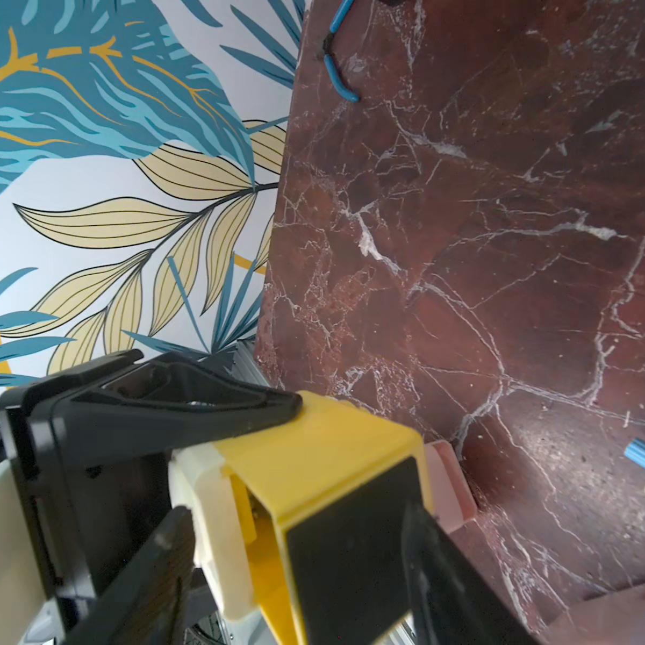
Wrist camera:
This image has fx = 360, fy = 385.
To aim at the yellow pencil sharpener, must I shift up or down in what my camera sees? up
